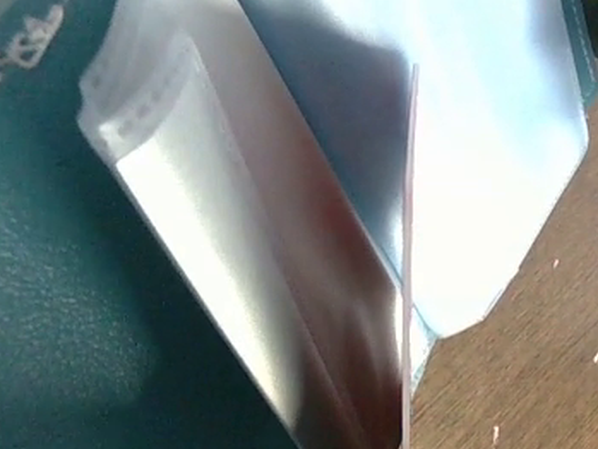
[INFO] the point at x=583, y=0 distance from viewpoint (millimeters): 159
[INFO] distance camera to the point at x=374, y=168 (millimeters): 111
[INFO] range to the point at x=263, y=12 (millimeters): 91
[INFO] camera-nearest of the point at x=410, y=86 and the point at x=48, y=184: point at x=48, y=184
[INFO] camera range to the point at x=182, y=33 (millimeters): 83
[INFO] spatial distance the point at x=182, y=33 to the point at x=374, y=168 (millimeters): 40
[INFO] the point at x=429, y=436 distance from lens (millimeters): 156
